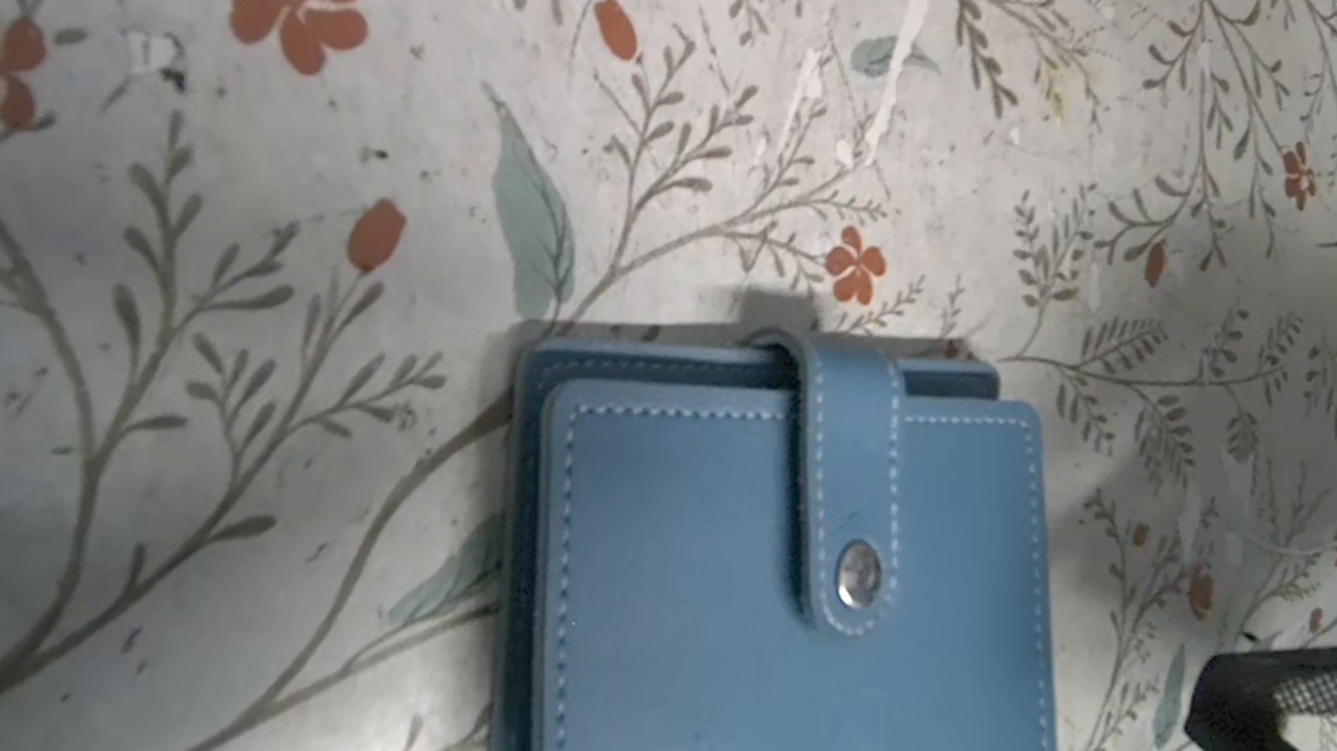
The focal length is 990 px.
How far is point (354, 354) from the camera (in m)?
0.130
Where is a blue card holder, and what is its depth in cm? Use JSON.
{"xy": [776, 644], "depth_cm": 14.5}
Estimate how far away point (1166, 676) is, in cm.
23.9
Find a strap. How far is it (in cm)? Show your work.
Pixel: (844, 435)
Endpoints: (826, 335), (873, 625)
Span in the image = sqrt((873 - 826)^2 + (625 - 335)^2) = 294 px
Real span ≈ 4.3 cm
Depth = focal length * real span / span in the image = 990 * 4.3 / 294 = 14.5 cm
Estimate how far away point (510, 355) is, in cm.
14.3
